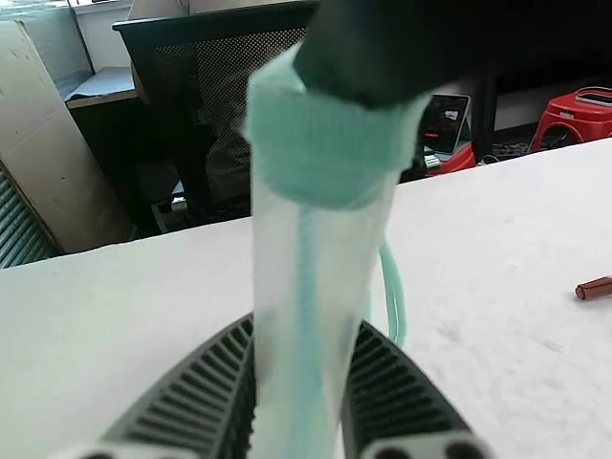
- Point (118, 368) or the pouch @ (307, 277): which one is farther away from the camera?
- point (118, 368)
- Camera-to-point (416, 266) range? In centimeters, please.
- 38.2 centimeters
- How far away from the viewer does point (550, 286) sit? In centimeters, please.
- 33.5 centimeters
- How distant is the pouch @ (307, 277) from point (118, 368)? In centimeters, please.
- 29.1 centimeters
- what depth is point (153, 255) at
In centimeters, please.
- 46.8 centimeters
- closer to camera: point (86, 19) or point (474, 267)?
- point (474, 267)
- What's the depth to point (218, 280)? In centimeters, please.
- 41.0 centimeters
